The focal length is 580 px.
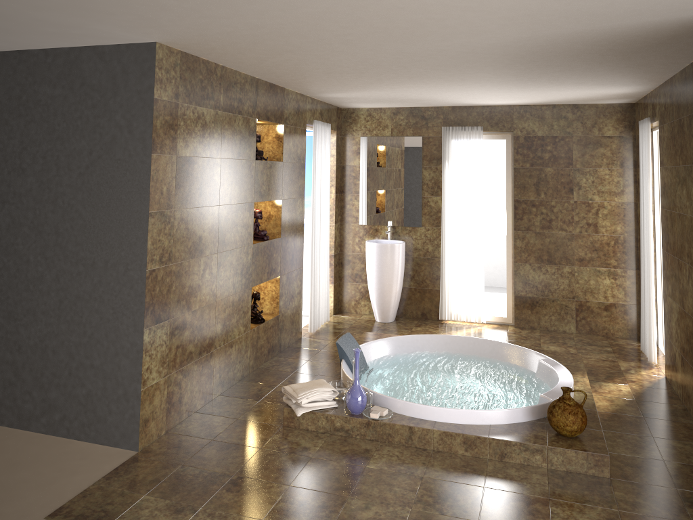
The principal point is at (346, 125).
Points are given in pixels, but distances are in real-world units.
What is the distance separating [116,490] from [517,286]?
15.3 feet

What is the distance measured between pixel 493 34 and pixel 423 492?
99.6 inches

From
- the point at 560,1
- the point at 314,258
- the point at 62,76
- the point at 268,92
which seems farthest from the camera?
the point at 314,258

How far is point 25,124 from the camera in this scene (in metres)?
3.98

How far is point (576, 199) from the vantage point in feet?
21.1

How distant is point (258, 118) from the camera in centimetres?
510

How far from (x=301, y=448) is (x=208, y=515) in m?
0.82

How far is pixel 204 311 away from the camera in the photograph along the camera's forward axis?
4224 millimetres

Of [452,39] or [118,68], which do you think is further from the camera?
[118,68]

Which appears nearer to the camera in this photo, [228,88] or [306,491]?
[306,491]

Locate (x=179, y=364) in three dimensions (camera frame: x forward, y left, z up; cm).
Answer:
(393, 112, -160)

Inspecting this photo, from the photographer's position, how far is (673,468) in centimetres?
342

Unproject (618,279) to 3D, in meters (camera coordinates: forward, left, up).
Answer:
(6.25, -2.90, -1.64)

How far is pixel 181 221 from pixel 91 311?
30.4 inches

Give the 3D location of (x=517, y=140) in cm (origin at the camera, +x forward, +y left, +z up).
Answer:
(668, -195, -17)

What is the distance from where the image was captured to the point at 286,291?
5.64 m

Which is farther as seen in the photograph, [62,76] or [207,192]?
[207,192]

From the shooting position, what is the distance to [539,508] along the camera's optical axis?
298 cm

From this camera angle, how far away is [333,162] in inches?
280

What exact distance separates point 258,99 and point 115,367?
2368 millimetres

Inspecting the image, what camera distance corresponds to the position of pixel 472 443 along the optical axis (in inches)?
139

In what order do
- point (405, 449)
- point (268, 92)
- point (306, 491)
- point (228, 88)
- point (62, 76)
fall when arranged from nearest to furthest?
1. point (306, 491)
2. point (405, 449)
3. point (62, 76)
4. point (228, 88)
5. point (268, 92)

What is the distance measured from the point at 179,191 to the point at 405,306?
387 centimetres
